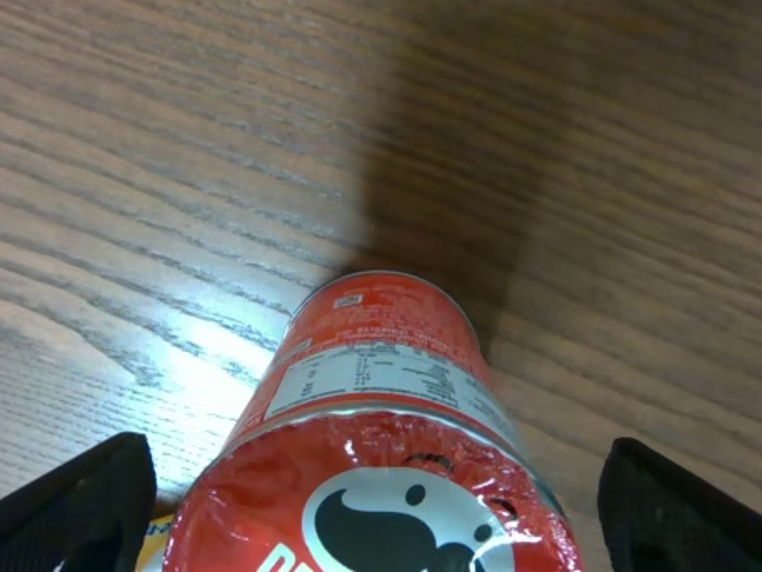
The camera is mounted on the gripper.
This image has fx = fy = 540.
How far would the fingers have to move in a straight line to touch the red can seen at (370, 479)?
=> 0.6 in
